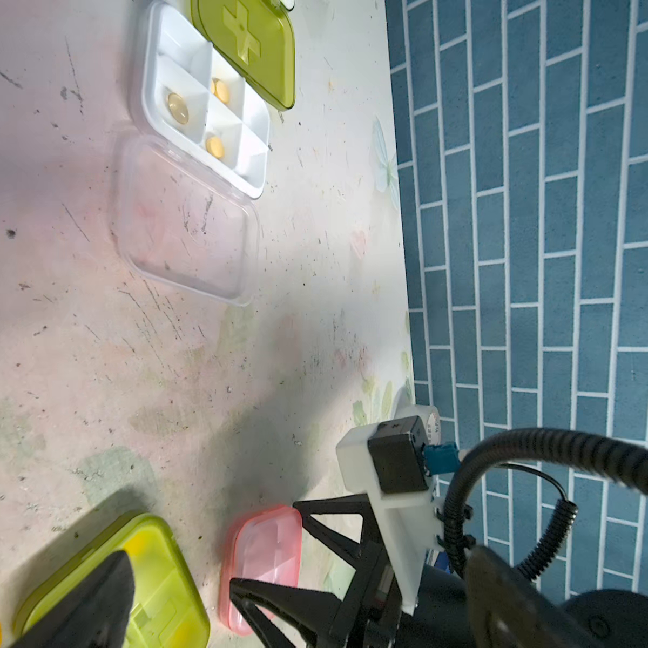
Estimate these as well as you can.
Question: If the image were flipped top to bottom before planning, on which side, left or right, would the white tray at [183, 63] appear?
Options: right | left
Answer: left

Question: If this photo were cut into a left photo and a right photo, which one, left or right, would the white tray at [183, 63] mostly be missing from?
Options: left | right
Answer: right

